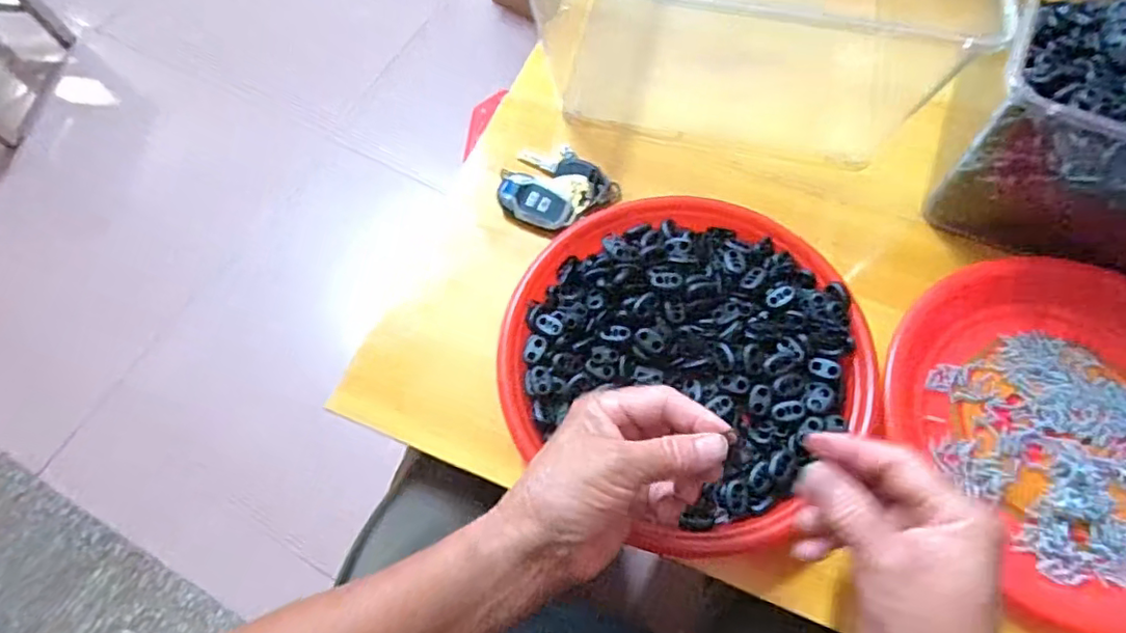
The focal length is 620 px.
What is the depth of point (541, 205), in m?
0.46
